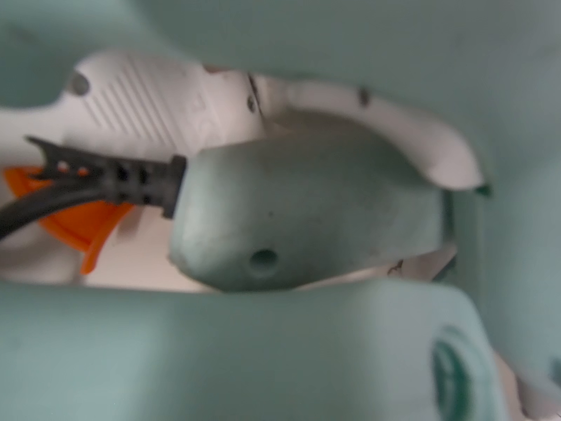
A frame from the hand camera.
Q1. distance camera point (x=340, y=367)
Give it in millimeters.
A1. 41 millimeters

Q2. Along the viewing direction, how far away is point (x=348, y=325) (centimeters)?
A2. 4.3 centimeters

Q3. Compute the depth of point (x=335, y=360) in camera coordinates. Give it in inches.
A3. 1.6 inches

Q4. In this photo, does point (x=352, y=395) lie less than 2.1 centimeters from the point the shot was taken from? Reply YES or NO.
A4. NO

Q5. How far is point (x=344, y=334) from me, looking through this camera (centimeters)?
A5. 4.2 centimeters

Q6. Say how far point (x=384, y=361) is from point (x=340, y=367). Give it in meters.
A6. 0.008 meters

